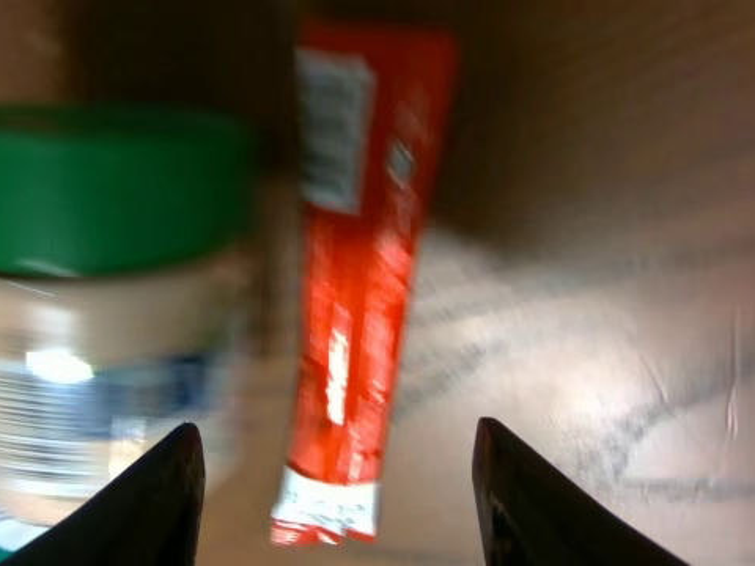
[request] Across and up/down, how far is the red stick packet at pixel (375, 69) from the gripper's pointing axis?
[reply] Right 1 cm and up 7 cm.
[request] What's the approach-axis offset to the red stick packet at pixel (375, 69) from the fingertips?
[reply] Approx. 4 cm.
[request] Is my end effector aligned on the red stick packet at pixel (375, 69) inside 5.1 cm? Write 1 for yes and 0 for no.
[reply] 0
